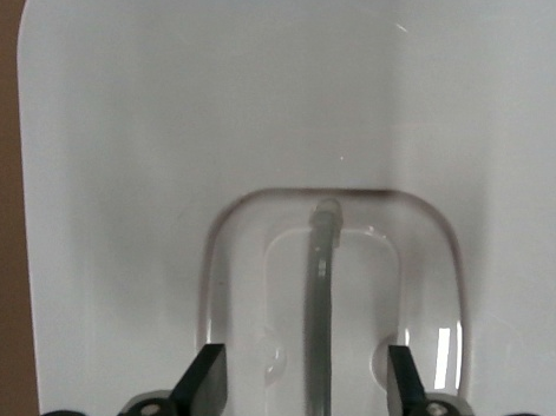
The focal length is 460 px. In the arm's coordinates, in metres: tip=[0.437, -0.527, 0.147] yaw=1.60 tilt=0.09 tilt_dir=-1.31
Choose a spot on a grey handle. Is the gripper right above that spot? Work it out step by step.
Grey handle: pixel (321, 312)
Going straight down, the gripper lands at: (307, 377)
Offset right in the picture ≈ 0.006 m
Offset up in the picture ≈ 0.026 m
Picture right, in the arm's axes = (cos(yaw), sin(yaw)) = (cos(1.60), sin(1.60)) = (-0.029, 1.000)
Picture up, in the arm's axes = (-sin(yaw), cos(yaw)) = (-1.000, -0.029)
Move = offset right × picture right + offset up × picture up = 0.006 × (-0.029, 1.000) + 0.026 × (-1.000, -0.029) = (-0.026, 0.005) m
New position = tip + move = (0.437, -0.527) + (-0.026, 0.005) = (0.411, -0.522) m
Distance to move = √((-0.026)² + 0.005²) = 0.026 m
Lined up (within 0.02 m)? 0.026 ≥ 0.02, so no
